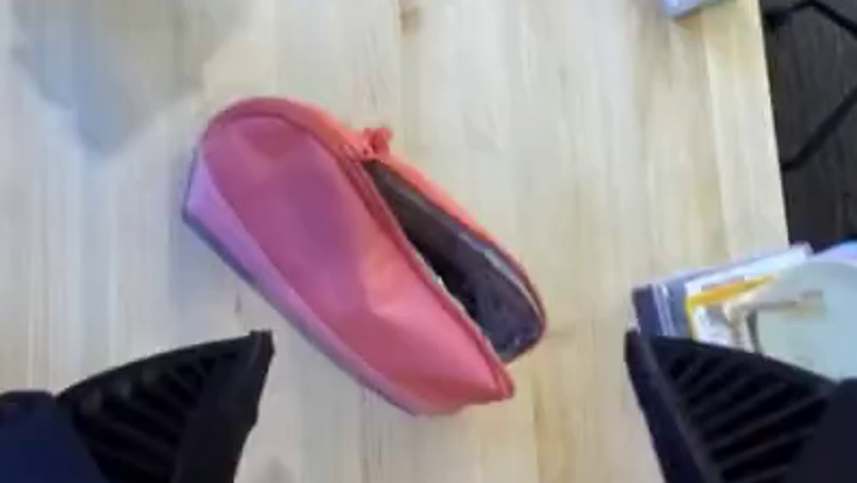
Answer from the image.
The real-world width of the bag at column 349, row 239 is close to 11.6cm.
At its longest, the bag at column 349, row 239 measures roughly 22.8cm.
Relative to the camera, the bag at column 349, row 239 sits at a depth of 43.2cm.
